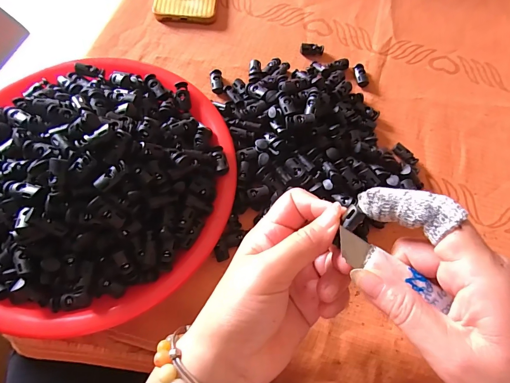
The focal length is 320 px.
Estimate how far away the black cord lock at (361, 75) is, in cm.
36.8
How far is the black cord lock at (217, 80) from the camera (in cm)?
35.3
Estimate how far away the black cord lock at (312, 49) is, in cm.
37.9
